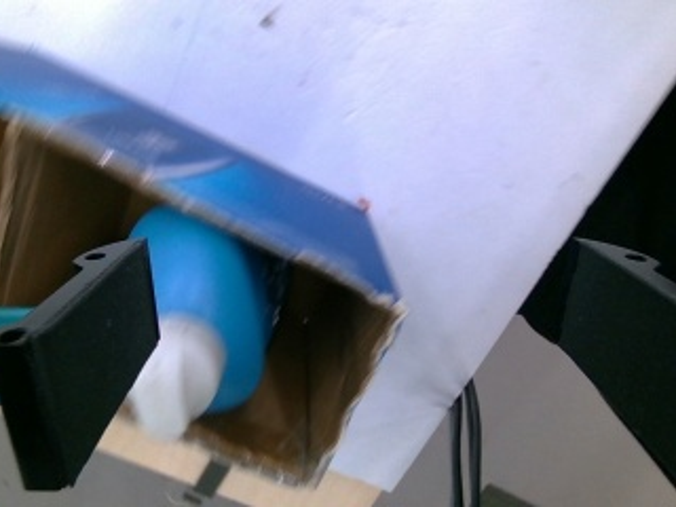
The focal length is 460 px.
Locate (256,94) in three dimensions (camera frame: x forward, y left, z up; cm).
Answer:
(30.0, 5.4, 10.5)

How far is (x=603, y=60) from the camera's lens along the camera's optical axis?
0.31 meters

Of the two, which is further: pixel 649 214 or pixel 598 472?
pixel 598 472

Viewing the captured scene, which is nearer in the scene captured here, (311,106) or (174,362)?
(174,362)

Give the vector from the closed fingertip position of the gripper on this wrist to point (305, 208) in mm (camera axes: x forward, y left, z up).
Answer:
(124, 21, 25)

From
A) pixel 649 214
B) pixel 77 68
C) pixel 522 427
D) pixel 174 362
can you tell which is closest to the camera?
pixel 174 362

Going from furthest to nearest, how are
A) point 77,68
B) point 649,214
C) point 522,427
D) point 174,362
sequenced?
point 522,427, point 649,214, point 77,68, point 174,362

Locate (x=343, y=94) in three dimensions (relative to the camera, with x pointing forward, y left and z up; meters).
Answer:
(0.303, -0.003, 0.105)

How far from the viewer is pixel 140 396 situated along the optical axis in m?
0.14

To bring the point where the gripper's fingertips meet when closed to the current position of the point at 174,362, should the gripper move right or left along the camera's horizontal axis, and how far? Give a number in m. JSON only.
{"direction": "left", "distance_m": 0.056}

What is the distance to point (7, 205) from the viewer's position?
16.4 cm

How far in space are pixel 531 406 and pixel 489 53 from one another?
117.0 centimetres

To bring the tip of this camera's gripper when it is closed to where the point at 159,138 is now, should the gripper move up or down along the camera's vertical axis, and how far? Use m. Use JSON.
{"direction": "up", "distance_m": 0.058}

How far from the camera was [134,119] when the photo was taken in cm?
23.0

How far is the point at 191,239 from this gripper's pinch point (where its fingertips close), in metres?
0.09

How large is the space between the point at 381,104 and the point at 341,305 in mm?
136

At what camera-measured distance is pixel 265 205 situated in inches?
7.82

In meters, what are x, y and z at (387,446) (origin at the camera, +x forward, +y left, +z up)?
(0.397, -0.042, -0.167)

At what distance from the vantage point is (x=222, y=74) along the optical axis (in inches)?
11.60

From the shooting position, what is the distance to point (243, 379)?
0.18 meters

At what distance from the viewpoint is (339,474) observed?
0.41 metres

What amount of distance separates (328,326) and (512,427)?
46.29 inches

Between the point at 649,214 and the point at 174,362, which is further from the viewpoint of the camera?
the point at 649,214

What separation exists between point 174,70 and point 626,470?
1.58 metres

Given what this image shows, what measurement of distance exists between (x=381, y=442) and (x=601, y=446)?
3.966 ft

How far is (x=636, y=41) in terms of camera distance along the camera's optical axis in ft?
1.00

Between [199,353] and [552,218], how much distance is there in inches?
11.13
